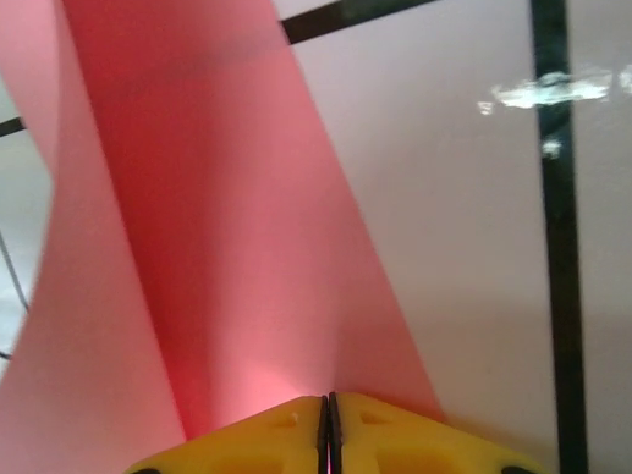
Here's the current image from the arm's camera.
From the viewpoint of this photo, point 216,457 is 0.07 meters away.
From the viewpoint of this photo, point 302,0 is 0.07 meters away.
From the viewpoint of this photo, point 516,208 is 0.06 meters away.
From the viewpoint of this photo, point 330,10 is 0.07 meters away.
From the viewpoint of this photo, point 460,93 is 0.06 meters away.
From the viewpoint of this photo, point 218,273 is 0.10 meters away.
